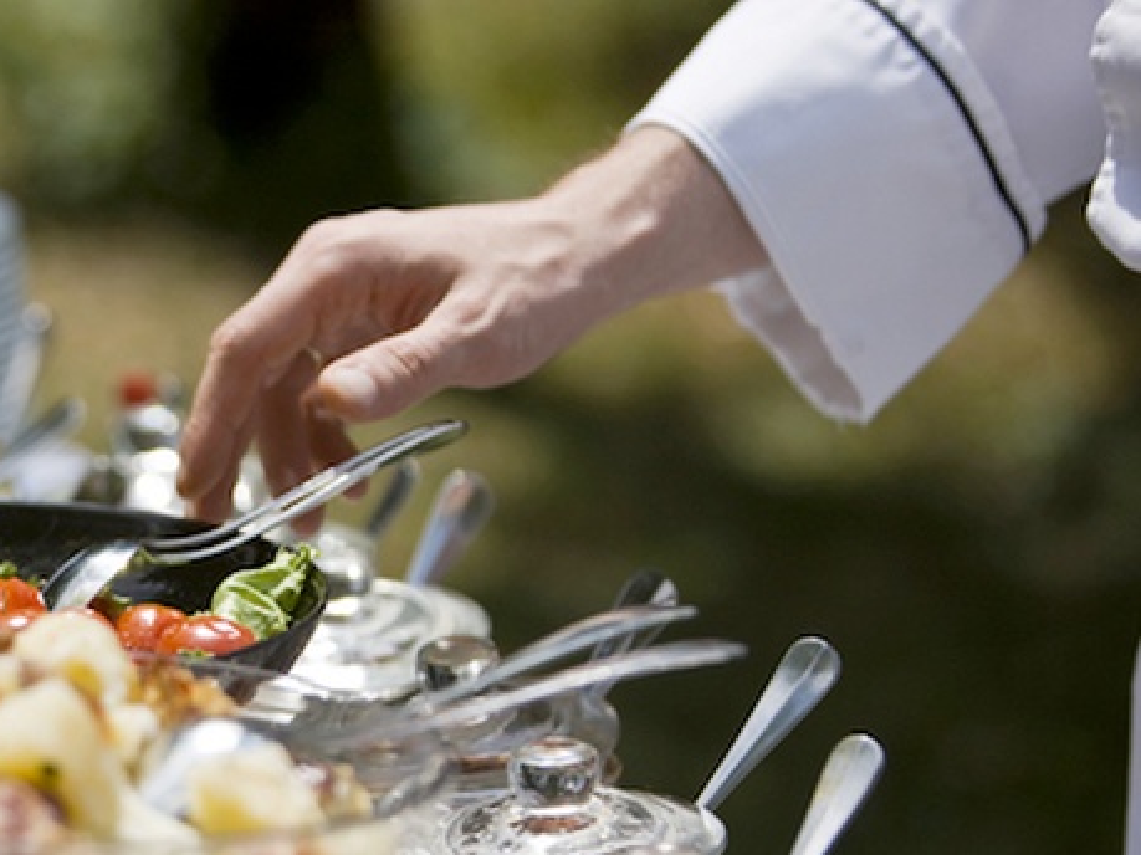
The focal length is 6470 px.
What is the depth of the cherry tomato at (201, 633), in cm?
214.7
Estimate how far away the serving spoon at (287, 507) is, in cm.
226.6
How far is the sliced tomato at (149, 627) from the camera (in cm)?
219.1
